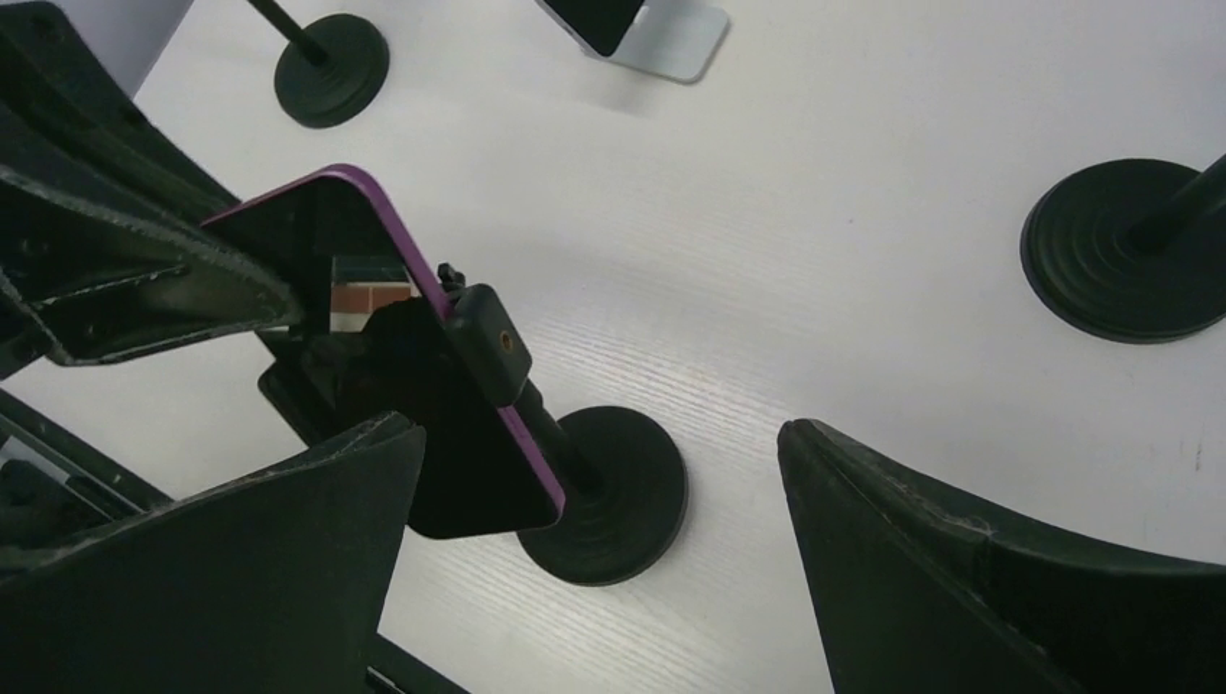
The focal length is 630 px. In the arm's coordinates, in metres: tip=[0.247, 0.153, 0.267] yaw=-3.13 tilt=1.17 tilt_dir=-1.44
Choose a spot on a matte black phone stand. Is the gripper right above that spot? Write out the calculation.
Matte black phone stand: at (1121, 234)
Going straight down, the gripper lands at: (711, 486)
Error right in the image: about 0.243 m
Error up in the image: about 0.139 m
Image right, in the arm's axes = (cos(yaw), sin(yaw)) = (cos(-3.13), sin(-3.13)) = (-1.000, -0.012)
Image up, in the arm's axes = (-sin(yaw), cos(yaw)) = (0.012, -1.000)
Move = error right * image right + error up * image up = 0.243 * (-1.000, -0.012) + 0.139 * (0.012, -1.000) = (-0.241, -0.142) m
Goal = tip + move = (0.247, 0.153) + (-0.241, -0.142) = (0.006, 0.011) m
Distance to move = sqrt((-0.241)^2 + (-0.142)^2) = 0.280 m
Lined up (within 0.02 m)? 0.280 >= 0.02, so no
